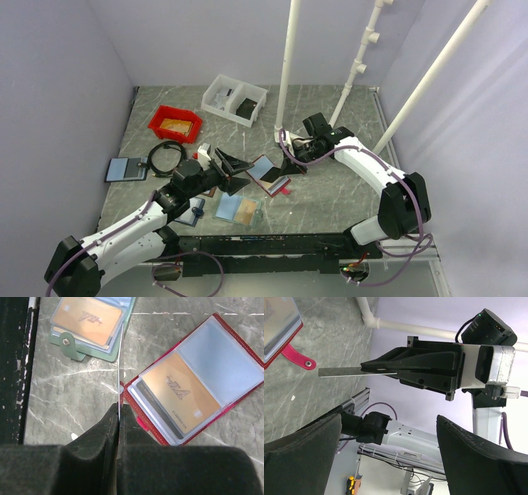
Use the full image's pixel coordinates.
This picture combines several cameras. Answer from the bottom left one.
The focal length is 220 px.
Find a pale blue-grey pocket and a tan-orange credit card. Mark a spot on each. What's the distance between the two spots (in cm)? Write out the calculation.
Pale blue-grey pocket: pixel (220, 357), depth ≈ 26.2 cm
Tan-orange credit card: pixel (179, 390), depth ≈ 26.5 cm
Gap across the image ≈ 6.3 cm
Depth gap = 26.5 − 26.2 = 0.3 cm
Straight-line distance = √(gap across the image² + depth gap²) = √(6.3² + 0.3²) = 6.3 cm
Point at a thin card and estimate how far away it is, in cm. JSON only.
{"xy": [118, 383], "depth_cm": 28.8}
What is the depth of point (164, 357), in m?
0.274
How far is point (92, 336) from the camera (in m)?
0.295
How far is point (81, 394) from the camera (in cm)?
29.8
